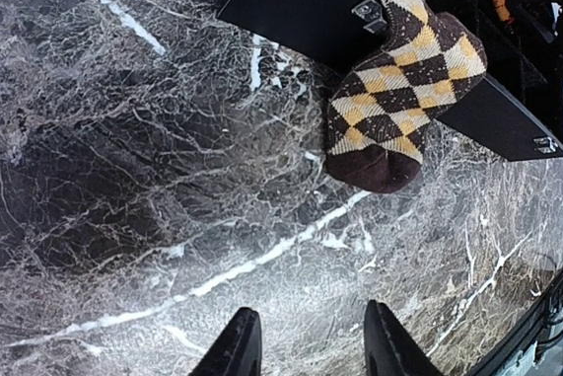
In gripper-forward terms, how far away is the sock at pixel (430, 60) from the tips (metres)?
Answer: In the pointing direction, the distance still to close between the jaws and the sock at pixel (430, 60) is 0.108 m.
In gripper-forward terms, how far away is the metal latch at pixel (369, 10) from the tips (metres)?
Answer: In the pointing direction, the distance still to close between the jaws and the metal latch at pixel (369, 10) is 0.097 m.
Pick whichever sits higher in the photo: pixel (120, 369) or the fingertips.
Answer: In the photo, the fingertips appear higher than pixel (120, 369).
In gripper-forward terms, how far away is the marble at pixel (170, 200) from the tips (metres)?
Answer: In the pointing direction, the distance still to close between the jaws and the marble at pixel (170, 200) is 0.069 m.
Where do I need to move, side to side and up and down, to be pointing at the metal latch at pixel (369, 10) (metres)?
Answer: Aligning the claw with the metal latch at pixel (369, 10) in the gripper's own frame takes 0.027 m to the right and 0.082 m up.
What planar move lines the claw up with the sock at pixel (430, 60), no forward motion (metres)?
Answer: To face the sock at pixel (430, 60) head-on, the hand should translate 0.063 m to the right and 0.057 m up.
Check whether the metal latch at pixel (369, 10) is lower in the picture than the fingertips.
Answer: No.
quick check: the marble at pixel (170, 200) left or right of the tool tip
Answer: To line up with the marble at pixel (170, 200), the gripper must shift left.
